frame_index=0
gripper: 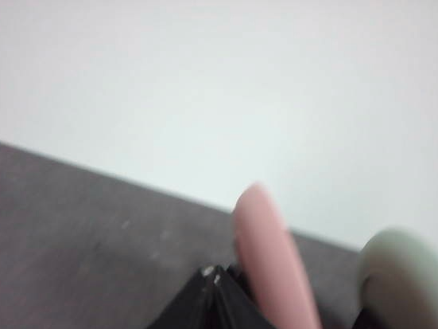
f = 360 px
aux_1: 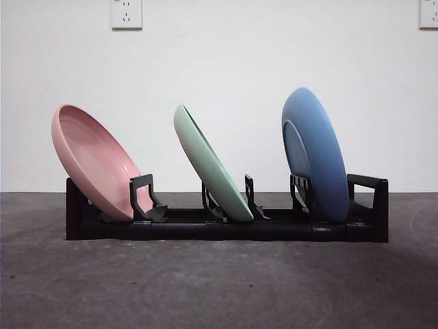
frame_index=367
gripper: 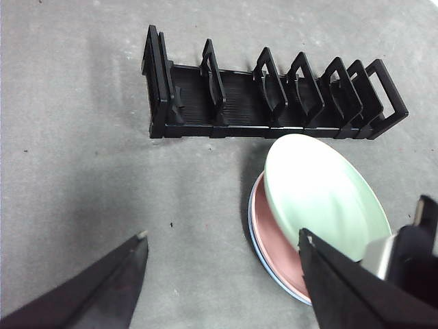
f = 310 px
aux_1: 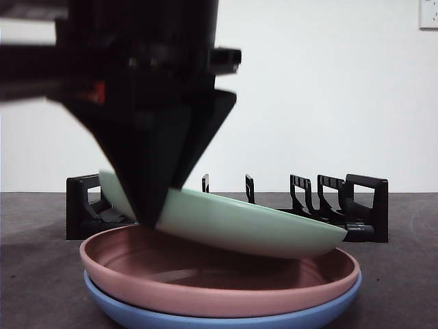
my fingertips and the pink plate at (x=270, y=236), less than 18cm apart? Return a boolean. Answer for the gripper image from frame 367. false
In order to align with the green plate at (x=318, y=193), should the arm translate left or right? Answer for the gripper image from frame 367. right
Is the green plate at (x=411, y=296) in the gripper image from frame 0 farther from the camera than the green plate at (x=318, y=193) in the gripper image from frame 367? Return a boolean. false
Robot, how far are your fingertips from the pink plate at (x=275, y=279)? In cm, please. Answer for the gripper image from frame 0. about 9.7cm
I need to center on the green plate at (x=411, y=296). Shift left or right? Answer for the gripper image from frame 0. right
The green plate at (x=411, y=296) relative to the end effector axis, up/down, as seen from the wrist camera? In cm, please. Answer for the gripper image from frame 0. down by 12.4cm
